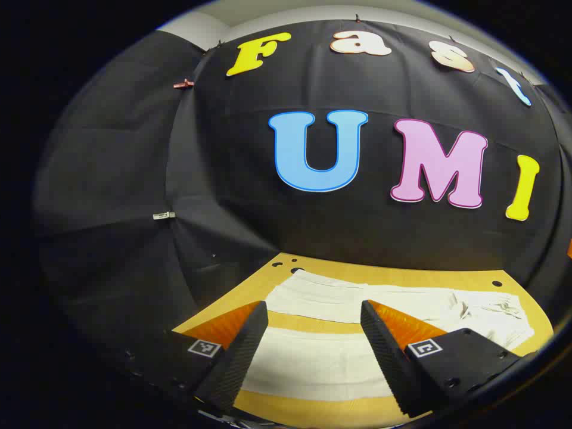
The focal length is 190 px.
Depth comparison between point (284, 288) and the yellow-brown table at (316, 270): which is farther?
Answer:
The yellow-brown table at (316, 270) is the farther one.
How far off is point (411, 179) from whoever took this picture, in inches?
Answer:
That's 18.4 inches.
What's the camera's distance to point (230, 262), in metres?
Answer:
Estimated at 0.851 metres.
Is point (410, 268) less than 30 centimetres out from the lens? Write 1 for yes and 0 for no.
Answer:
0
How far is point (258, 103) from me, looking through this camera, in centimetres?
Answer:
About 58.7 centimetres from the camera.
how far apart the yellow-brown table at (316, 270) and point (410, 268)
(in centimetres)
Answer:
roughly 36.4 centimetres
